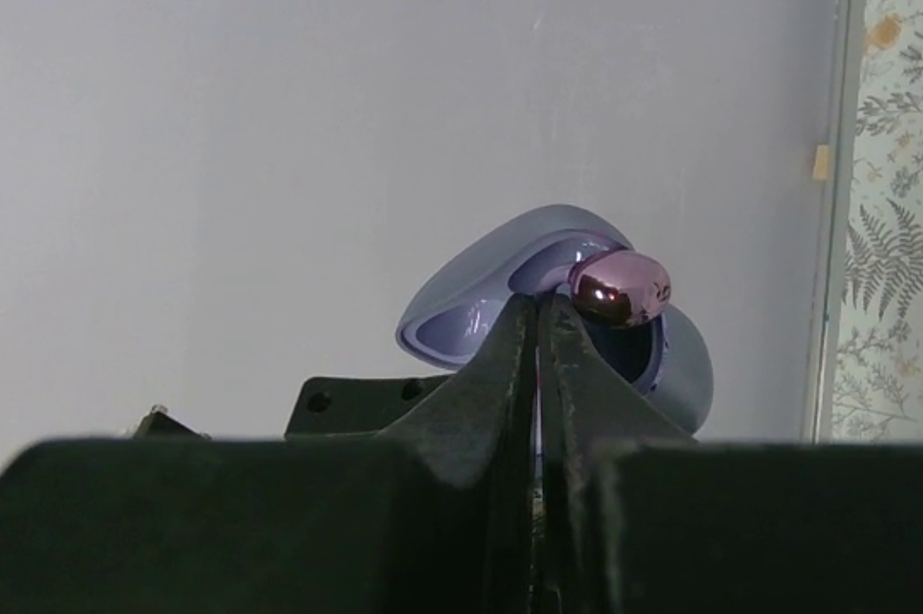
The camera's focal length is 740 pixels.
Guess how far the tiny shiny pinkish-lilac earbud seen at 620,289 is from the lens. Use cm.
Answer: 14.1
What's the grasp width for the tiny shiny pinkish-lilac earbud seen at 620,289 in cm?
Answer: 1.9
